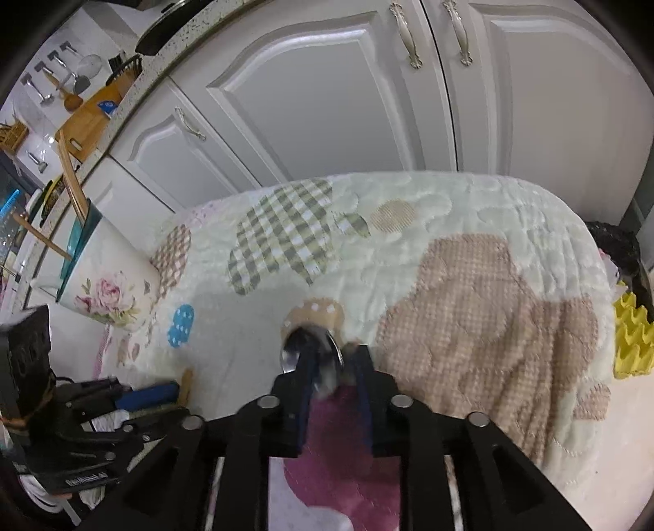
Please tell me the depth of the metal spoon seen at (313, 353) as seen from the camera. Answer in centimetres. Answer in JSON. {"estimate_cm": 10.8}
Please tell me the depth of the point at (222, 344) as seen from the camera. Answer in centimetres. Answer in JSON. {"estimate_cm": 16.9}
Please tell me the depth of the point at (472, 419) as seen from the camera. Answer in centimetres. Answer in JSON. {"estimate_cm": 6.4}
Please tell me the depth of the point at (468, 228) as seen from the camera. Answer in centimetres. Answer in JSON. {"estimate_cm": 13.0}
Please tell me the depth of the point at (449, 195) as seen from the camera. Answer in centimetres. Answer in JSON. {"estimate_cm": 14.4}
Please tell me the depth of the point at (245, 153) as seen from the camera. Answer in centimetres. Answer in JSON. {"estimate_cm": 47.5}
